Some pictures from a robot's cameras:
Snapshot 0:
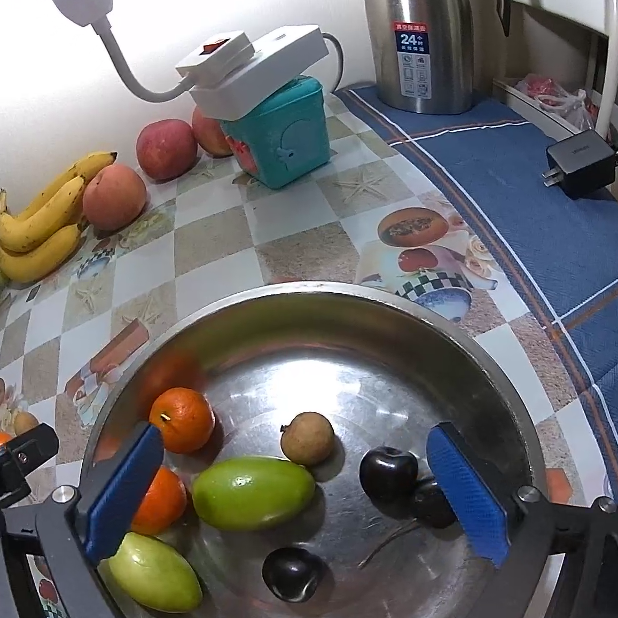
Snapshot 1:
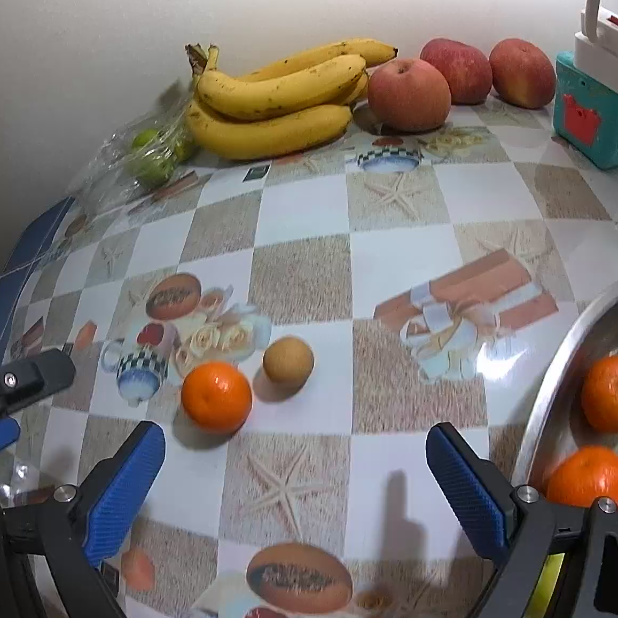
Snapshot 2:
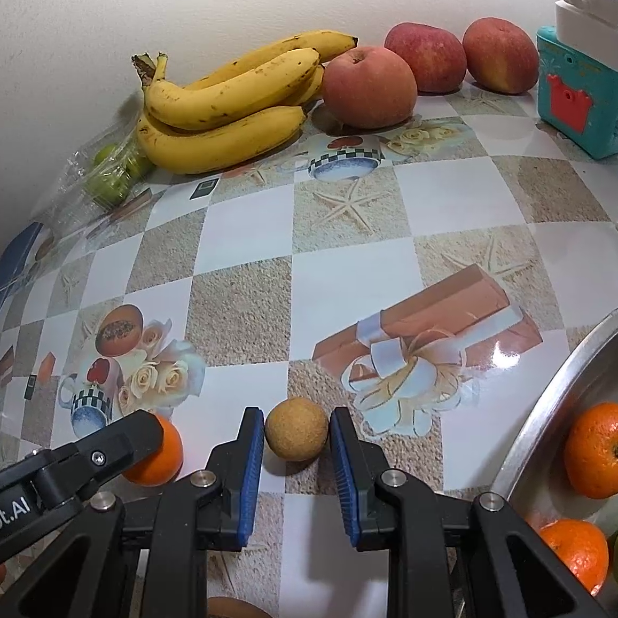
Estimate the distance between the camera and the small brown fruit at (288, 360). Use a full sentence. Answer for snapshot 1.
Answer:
The image puts the small brown fruit at (288, 360) at a depth of 0.15 meters.
